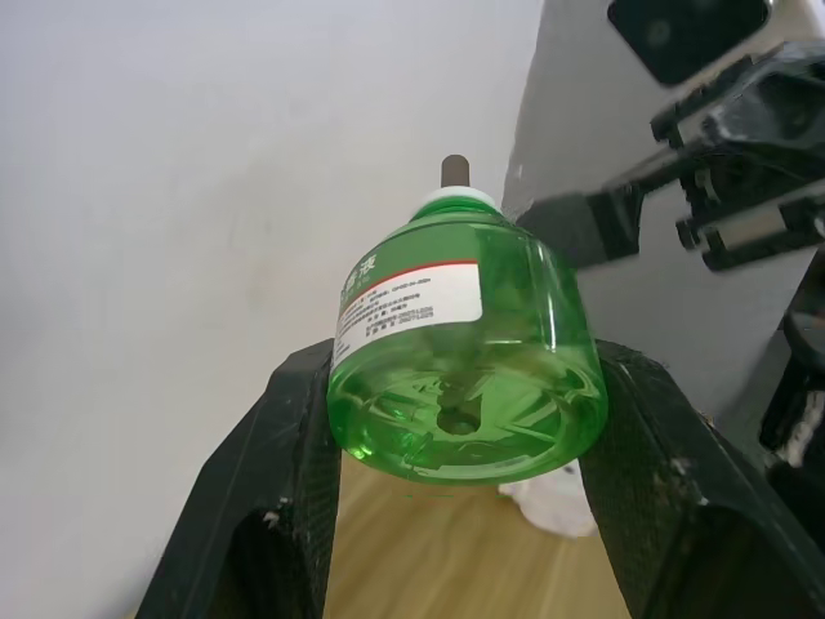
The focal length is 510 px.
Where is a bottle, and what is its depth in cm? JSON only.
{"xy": [465, 374], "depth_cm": 7.0}
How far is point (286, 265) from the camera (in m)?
0.314
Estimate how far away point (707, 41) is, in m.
0.165
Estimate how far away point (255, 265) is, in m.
0.290
